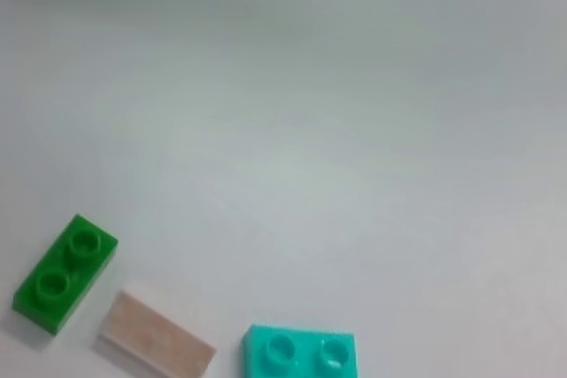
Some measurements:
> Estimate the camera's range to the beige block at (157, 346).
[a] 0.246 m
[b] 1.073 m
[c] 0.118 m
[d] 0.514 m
a
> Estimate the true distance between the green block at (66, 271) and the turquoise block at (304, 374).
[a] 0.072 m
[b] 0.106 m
a
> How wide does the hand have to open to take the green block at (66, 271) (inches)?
0.6 in
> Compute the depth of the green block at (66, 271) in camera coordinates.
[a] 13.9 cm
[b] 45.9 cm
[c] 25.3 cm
c
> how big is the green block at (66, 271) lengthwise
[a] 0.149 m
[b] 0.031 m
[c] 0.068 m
b
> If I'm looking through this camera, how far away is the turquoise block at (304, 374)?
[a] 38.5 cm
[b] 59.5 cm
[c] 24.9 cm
c
